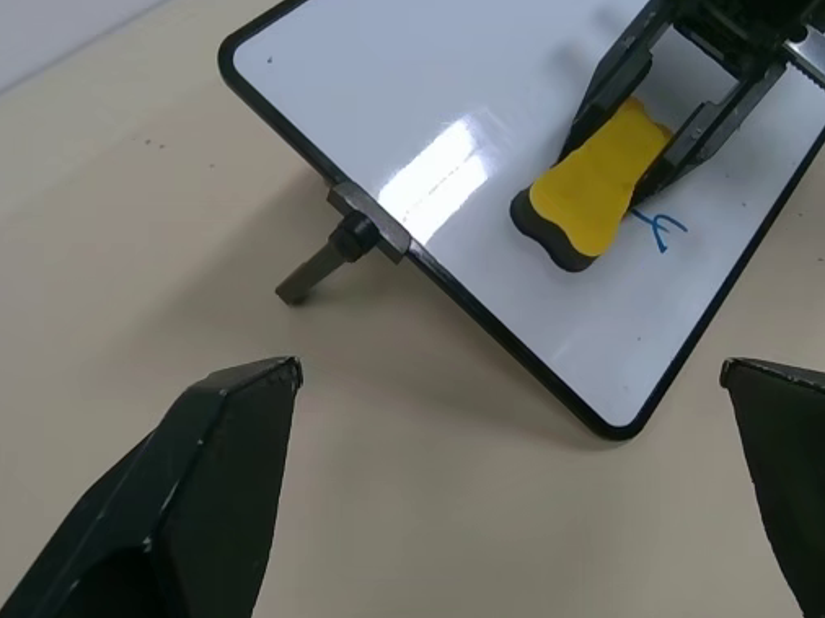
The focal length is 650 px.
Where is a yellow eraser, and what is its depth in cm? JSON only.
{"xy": [600, 185], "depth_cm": 23.4}
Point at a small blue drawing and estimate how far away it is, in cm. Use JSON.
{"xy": [657, 227], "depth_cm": 26.1}
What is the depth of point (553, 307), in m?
0.24
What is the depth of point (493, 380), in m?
0.26
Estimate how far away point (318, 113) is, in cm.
22.4
